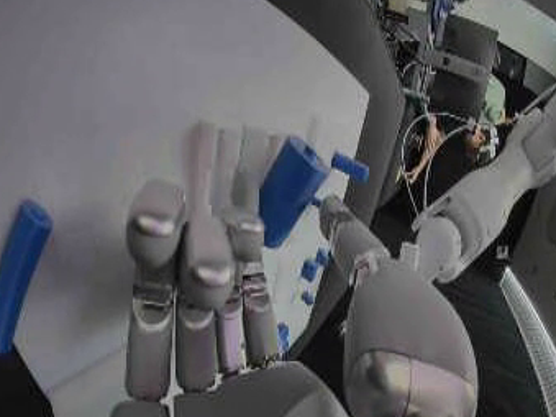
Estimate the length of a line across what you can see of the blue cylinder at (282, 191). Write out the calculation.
Physical size ≈ 3.3 cm
Edges: (264, 182), (306, 204)
Apparent size = √((306 − 264)² + (204 − 182)²) = 47 px
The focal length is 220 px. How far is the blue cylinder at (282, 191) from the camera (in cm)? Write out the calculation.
Distance = focal length × physical size ÷ apparent size = 220 × 3.3 ÷ 47 = 15.4 cm
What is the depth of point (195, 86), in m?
0.097
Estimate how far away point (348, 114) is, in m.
0.250
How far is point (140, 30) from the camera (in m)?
0.065
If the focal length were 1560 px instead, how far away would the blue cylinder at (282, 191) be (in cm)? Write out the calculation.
Distance = focal length × physical size ÷ apparent size = 1560 × 3.3 ÷ 47 = 109.5 cm
